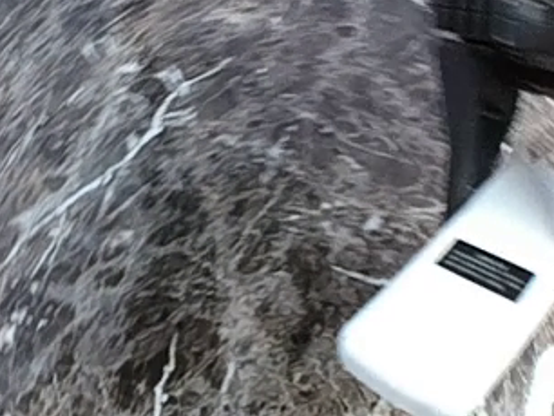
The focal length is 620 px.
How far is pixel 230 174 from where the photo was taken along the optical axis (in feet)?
1.292

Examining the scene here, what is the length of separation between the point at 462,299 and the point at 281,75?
270 mm

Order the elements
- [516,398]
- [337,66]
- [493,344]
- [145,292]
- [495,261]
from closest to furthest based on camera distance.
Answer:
[493,344], [495,261], [516,398], [145,292], [337,66]

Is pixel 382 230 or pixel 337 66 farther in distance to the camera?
pixel 337 66

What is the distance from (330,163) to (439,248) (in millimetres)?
172

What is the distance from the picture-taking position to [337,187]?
1.271 ft

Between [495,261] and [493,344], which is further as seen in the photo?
[495,261]

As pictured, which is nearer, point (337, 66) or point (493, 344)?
point (493, 344)

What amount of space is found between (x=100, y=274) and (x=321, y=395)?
0.145 metres

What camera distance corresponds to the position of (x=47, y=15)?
494mm

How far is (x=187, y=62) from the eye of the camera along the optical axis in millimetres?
452

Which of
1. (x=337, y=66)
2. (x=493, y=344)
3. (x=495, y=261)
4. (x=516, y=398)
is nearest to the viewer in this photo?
(x=493, y=344)

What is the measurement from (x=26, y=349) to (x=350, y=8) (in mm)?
354

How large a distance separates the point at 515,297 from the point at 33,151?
0.329 metres

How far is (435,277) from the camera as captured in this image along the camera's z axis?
0.224 m

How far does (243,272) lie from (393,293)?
0.480 ft

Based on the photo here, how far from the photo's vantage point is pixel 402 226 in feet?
1.217

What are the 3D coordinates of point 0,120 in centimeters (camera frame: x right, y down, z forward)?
(-20.3, -6.5, 42.4)

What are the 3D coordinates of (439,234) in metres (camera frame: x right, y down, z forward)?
(0.064, 0.011, 0.241)

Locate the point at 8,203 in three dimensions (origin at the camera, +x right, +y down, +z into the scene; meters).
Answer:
(-0.176, -0.002, 0.381)

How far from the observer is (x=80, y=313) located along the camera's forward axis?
338 mm

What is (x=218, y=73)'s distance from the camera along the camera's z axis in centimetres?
44.5

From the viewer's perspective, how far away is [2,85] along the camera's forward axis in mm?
445
